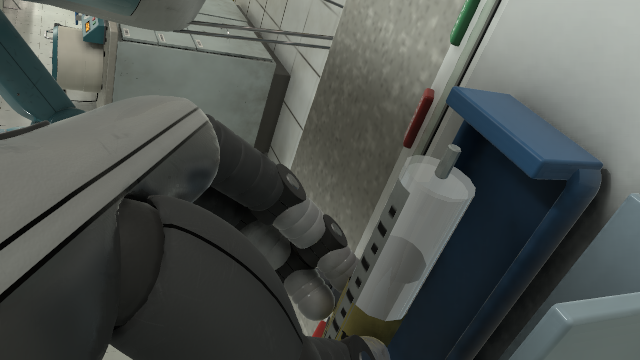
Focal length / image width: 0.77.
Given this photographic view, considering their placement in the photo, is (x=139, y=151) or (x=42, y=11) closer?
(x=139, y=151)

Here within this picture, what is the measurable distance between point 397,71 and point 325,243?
8.17 inches

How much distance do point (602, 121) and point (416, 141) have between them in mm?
126

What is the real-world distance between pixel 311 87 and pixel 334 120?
2067mm

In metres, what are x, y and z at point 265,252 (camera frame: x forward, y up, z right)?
(0.182, -0.027, -0.020)

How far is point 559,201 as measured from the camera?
132mm

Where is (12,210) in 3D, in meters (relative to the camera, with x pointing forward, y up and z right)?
(0.064, -0.004, -0.040)

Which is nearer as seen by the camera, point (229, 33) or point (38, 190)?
point (38, 190)

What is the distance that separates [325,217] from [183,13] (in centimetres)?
56.4

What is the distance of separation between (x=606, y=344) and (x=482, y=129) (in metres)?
0.07

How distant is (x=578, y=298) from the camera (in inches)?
5.18

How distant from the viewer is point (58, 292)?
62mm

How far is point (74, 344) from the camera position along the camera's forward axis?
6.5 cm

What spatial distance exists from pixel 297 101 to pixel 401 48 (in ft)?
7.46

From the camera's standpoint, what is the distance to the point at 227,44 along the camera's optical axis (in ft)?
8.37

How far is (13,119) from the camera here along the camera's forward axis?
2462 mm

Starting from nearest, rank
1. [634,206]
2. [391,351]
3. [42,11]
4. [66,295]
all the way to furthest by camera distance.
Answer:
[66,295], [634,206], [391,351], [42,11]

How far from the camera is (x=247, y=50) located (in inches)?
101.13

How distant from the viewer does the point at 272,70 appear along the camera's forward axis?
2601mm

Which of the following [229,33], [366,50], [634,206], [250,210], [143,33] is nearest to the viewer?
[634,206]

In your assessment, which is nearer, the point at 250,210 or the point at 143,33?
the point at 250,210

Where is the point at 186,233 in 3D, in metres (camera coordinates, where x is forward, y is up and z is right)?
(0.085, -0.009, -0.023)

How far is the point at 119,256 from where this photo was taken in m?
0.08
